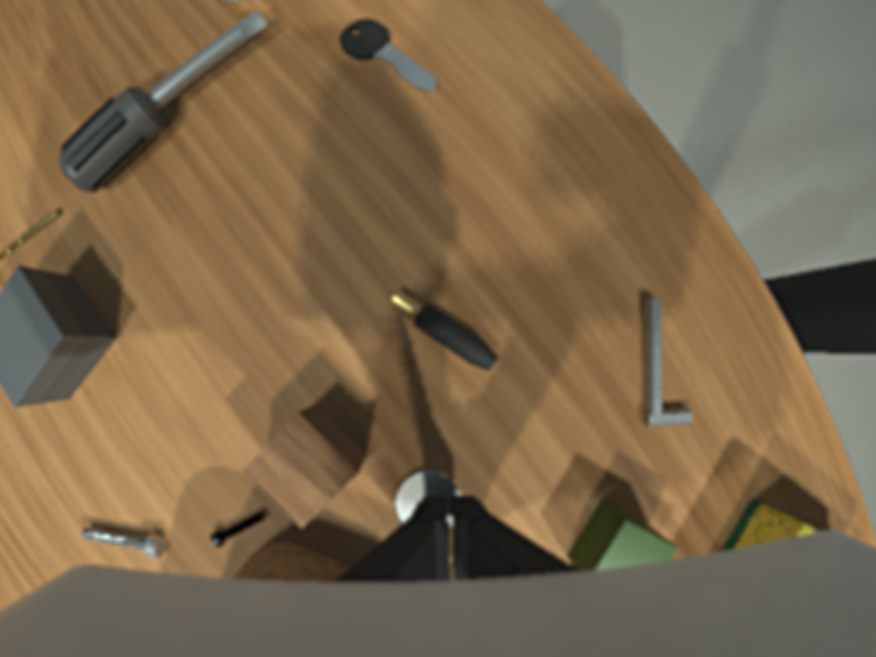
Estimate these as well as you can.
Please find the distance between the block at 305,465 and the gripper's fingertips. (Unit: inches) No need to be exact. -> The block at 305,465 is 2 in away.
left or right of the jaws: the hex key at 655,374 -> The answer is right.
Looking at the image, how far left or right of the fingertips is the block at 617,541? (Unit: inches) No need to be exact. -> 2 in to the right, roughly.
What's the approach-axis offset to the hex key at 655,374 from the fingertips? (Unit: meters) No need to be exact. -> 0.01 m.
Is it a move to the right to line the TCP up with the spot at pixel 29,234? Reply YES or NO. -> NO
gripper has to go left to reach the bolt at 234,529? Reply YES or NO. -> YES
